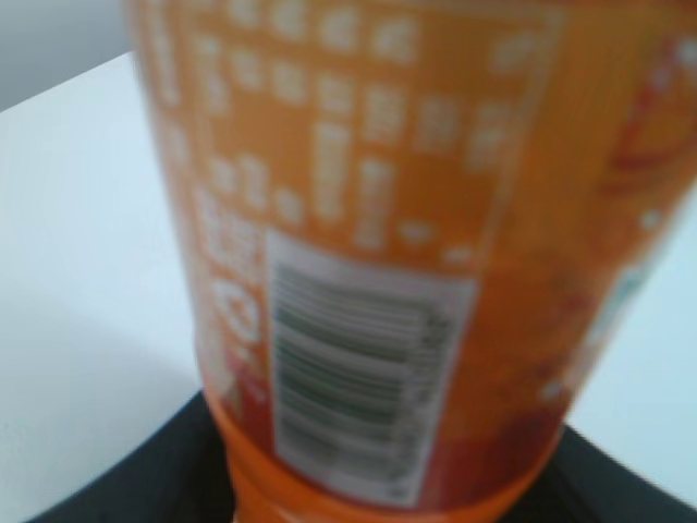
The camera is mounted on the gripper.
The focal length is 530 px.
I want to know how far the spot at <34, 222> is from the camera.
26.1 cm
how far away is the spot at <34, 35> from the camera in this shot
41.7 cm
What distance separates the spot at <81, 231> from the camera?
25.8 cm
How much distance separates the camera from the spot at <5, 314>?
21.8 cm
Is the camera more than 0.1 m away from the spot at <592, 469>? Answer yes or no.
no
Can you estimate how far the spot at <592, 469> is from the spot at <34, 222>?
26.5 cm
